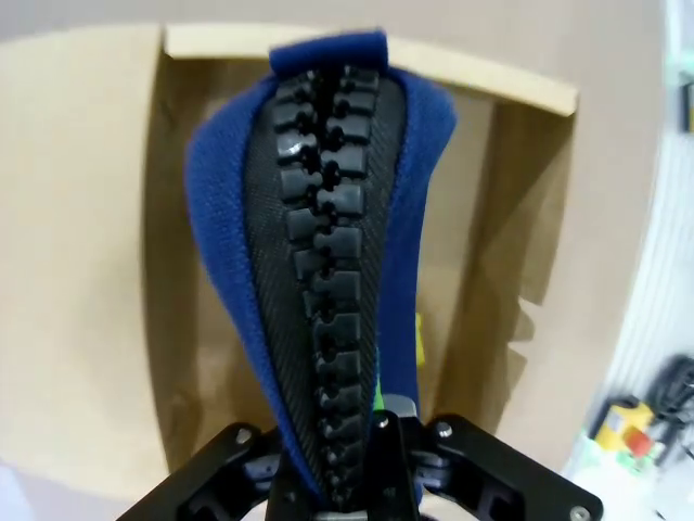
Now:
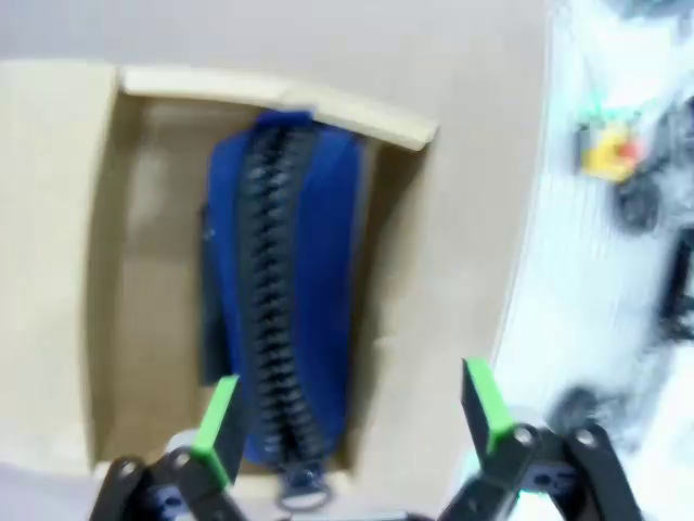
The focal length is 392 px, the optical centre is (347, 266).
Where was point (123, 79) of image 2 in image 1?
[165, 40]
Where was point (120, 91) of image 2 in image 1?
[164, 54]
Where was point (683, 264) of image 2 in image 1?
out of view
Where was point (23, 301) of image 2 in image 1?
[72, 329]
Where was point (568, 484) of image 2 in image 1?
on the gripper
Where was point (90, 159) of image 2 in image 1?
[130, 149]
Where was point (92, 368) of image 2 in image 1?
[166, 394]
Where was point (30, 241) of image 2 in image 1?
[70, 260]
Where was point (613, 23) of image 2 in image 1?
out of view
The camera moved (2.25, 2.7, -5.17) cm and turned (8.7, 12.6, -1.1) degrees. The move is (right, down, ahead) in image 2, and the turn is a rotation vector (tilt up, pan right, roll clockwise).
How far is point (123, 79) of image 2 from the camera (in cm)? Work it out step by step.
Match in image 1: (165, 40)
Lens distortion: too large to triangulate
Depth by eye ≈ 16.5 cm
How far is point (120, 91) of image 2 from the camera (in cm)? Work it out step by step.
Match in image 1: (164, 54)
Lens distortion: too large to triangulate
Depth by eye ≈ 17.2 cm
